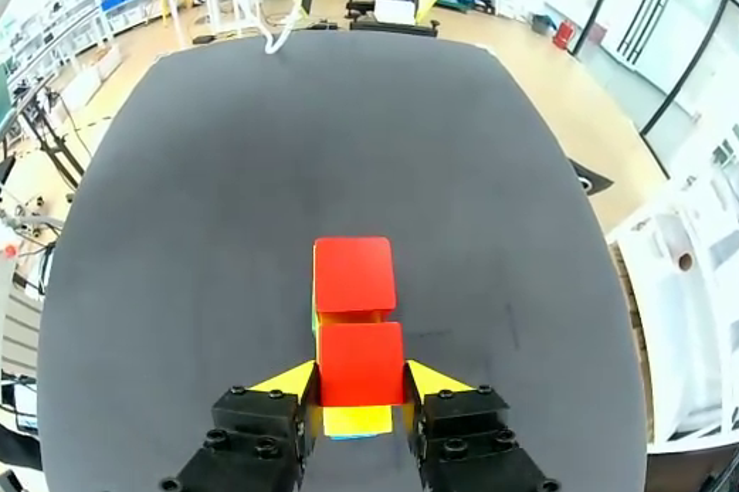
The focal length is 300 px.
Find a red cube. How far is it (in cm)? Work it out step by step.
Pixel: (360, 355)
Edge pixels: (319, 366), (403, 363)
Apparent size = sqrt((403 - 319)^2 + (366 - 363)^2) = 84 px
Physical size: about 2.9 cm
Distance = focal length * physical size / apparent size = 300 * 2.9 / 84 = 10.4 cm
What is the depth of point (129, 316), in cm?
19.7
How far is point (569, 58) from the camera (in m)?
2.56
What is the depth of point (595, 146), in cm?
169.1
